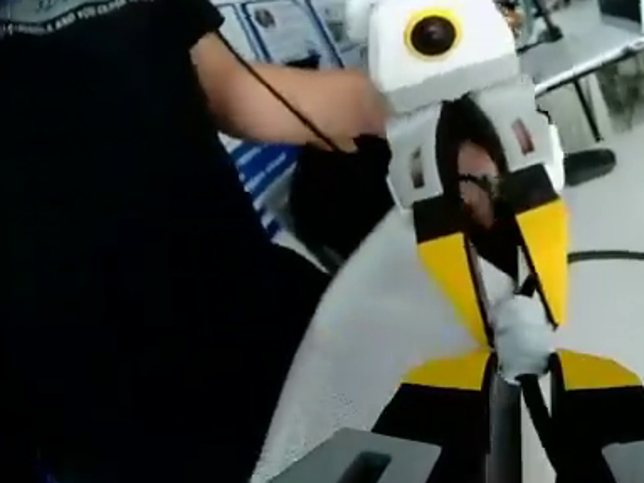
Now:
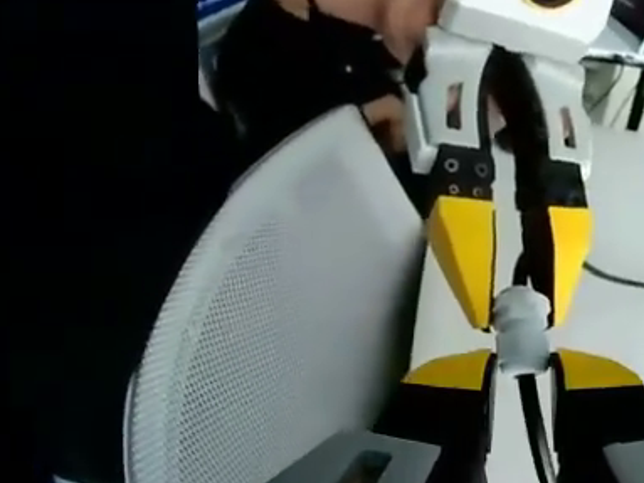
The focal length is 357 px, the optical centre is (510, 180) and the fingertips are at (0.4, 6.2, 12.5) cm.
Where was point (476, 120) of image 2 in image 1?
[437, 171]
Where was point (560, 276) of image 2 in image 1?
[545, 276]
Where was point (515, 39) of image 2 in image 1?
[445, 90]
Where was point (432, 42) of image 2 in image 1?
[388, 128]
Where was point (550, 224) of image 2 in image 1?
[521, 231]
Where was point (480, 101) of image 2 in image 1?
[442, 154]
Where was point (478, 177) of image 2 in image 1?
[450, 216]
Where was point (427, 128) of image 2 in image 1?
[401, 196]
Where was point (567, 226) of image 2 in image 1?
[536, 226]
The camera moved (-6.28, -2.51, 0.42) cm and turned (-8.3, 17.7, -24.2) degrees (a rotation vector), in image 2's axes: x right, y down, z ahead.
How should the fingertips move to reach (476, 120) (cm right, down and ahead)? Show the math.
In image 1: (437, 171)
Lens distortion: small
Corrected for the turn = (437, 171) rotated by (8.3, -17.7, 24.2) degrees = (334, 57)
Shift in x = 334 − 476 = -142 px
Pixels from centre = 334 − 510 = -176 px
Depth = (focal length × move right − pixels from centre × move ahead) ÷ shift = (357 × (-6.28) − (-176) × 0.42) ÷ (-142) = (-2241.96 − (-73.92)) ÷ (-142) = -2168.04 ÷ (-142) = 15.3 cm
Right of the camera = (x − centre x) × depth ÷ focal length = (476 − 510) × 15.3 ÷ 357 = -1.5 cm
Down from the camera = (y − centre y) × depth ÷ focal length = (120 − 180) × 15.3 ÷ 357 = -2.6 cm
Offset = (right, down, depth) − fingertips = (-1.5, -2.6, 15.3) − (0.4, 6.2, 12.5) = (-1.9, -8.8, 2.8) cm
Would the fingertips close on that exact spot? no
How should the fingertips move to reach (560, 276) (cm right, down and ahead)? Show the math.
In image 1: (545, 276)
Lens distortion: small
Corrected for the turn = (545, 276) rotated by (8.3, -17.7, 24.2) degrees = (405, 208)
Shift in x = 405 − 560 = -155 px
Pixels from centre = 405 − 510 = -105 px
Depth = (focal length × move right − pixels from centre × move ahead) ÷ shift = (357 × (-6.28) − (-105) × 0.42) ÷ (-155) = (-2241.96 − (-44.1)) ÷ (-155) = -2197.86 ÷ (-155) = 14.2 cm
Right of the camera = (x − centre x) × depth ÷ focal length = (560 − 510) × 14.2 ÷ 357 = 2.0 cm
Down from the camera = (y − centre y) × depth ÷ focal length = (276 − 180) × 14.2 ÷ 357 = 3.8 cm
Offset = (right, down, depth) − fingertips = (2.0, 3.8, 14.2) − (0.4, 6.2, 12.5) = (1.6, -2.4, 1.7) cm
Would the fingertips close on that exact spot? no
